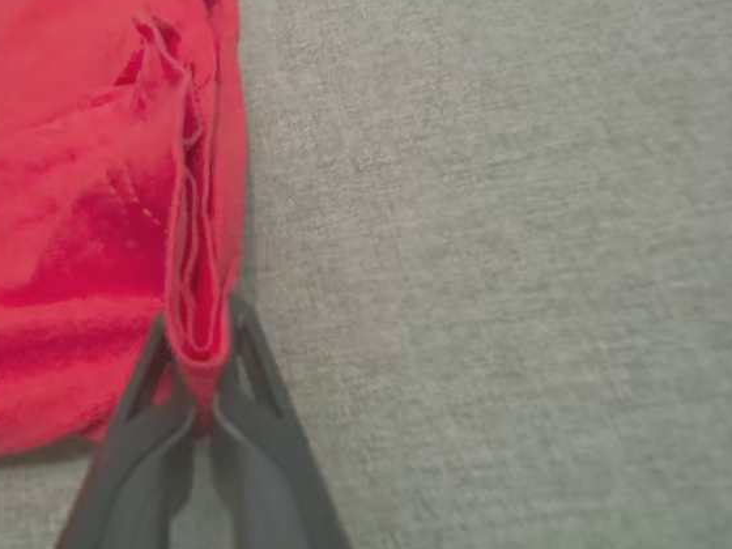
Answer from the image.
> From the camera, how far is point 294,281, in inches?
4.9 in
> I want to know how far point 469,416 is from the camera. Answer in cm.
11.0 cm
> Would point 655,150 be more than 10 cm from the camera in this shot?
yep
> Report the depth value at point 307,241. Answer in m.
0.130 m
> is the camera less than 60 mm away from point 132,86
nope
